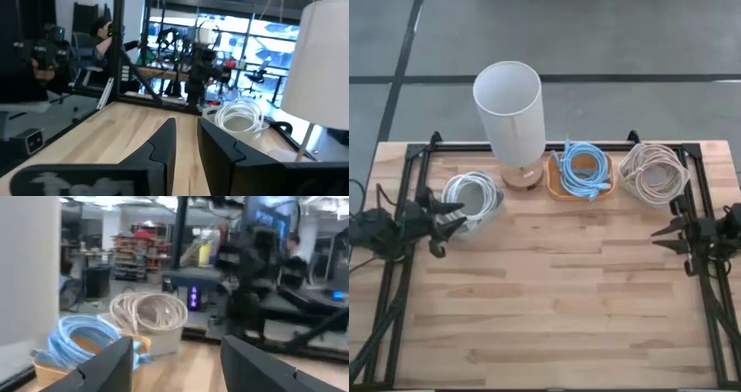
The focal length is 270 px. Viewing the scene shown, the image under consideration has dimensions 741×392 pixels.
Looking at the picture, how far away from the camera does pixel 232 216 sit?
5.565ft

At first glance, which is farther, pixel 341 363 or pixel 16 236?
pixel 341 363

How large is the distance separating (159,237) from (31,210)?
422.4cm

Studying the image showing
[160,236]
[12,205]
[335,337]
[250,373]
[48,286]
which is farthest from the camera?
[160,236]

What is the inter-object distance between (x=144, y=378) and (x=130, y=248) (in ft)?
13.32

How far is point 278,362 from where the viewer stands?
0.08 metres

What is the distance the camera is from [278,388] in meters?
0.07

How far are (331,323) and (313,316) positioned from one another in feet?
0.15

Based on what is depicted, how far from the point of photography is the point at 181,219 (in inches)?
56.97

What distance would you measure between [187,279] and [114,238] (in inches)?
128.23

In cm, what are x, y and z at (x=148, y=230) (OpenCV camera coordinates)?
(-42.8, -100.8, 435.9)

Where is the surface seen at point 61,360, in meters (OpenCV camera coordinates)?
(-0.169, 0.099, 0.391)

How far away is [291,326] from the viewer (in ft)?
2.40

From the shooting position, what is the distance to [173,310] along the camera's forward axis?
66.2 centimetres

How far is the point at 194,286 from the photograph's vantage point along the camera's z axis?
1.39 metres

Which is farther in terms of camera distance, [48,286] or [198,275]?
[198,275]

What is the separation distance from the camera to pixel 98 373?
0.232 feet

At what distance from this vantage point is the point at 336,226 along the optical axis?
378.5 cm

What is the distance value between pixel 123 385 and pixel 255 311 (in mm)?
678

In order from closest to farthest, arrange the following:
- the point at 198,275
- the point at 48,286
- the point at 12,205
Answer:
the point at 12,205 < the point at 48,286 < the point at 198,275

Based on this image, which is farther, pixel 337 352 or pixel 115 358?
pixel 337 352

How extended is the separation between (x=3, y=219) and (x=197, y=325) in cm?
54.9

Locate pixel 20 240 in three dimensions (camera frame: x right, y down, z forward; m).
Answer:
(-0.140, -0.049, 0.237)
